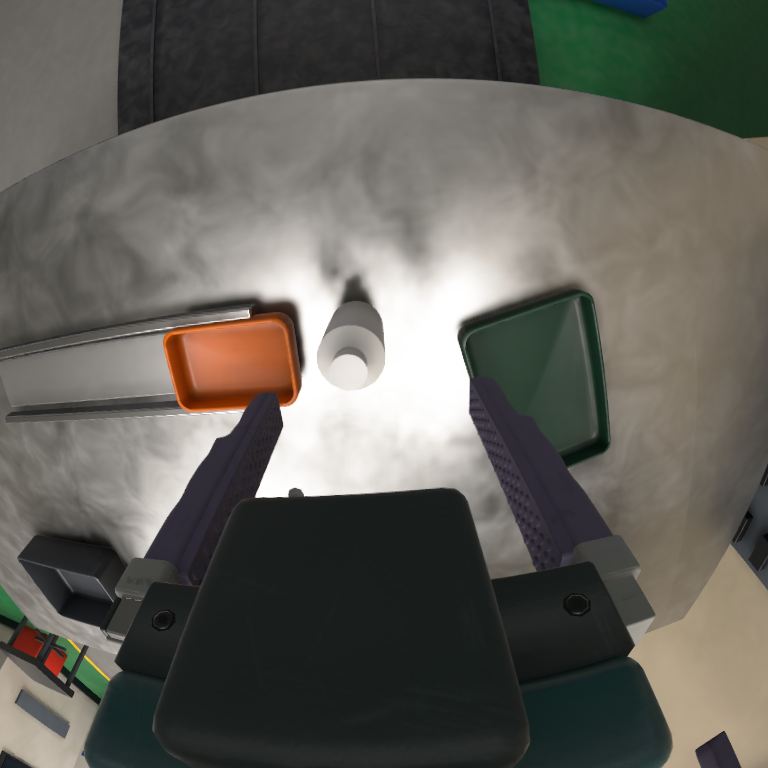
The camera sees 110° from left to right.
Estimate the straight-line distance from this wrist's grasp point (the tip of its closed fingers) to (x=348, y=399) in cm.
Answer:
12.3

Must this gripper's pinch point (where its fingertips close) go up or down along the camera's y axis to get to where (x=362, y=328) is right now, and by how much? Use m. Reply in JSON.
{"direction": "up", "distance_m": 0.036}

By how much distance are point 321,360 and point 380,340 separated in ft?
0.105

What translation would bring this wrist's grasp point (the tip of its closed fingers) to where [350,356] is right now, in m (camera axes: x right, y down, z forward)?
(-0.011, -0.021, 0.015)

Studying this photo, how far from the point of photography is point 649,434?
0.311m

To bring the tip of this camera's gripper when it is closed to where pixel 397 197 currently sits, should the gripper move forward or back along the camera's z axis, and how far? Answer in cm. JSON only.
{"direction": "forward", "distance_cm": 6.6}

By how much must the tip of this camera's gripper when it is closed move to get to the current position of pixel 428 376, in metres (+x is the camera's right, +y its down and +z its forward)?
(0.036, -0.013, 0.115)

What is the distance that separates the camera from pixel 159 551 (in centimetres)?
7.9

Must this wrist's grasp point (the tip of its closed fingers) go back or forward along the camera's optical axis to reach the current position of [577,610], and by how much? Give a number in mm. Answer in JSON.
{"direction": "back", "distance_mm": 119}

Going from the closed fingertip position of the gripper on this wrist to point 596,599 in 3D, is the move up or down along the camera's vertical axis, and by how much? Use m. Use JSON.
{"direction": "down", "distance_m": 0.026}

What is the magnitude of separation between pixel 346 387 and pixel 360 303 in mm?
80

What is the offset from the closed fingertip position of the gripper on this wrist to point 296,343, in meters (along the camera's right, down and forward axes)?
(-0.057, -0.036, 0.103)

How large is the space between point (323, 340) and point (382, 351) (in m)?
0.031

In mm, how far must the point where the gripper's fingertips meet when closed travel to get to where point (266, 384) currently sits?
129

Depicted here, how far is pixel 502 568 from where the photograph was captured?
0.369 m

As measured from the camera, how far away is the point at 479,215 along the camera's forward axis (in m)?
0.240

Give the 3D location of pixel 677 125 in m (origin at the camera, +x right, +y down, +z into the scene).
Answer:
(0.229, -0.202, 0.204)

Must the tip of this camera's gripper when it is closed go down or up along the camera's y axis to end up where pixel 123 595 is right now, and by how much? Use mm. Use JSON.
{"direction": "down", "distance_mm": 37}

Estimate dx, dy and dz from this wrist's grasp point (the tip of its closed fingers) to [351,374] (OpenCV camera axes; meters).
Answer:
(-0.011, -0.012, 0.019)

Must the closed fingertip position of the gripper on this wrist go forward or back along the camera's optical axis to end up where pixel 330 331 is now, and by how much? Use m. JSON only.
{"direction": "forward", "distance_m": 0.030}
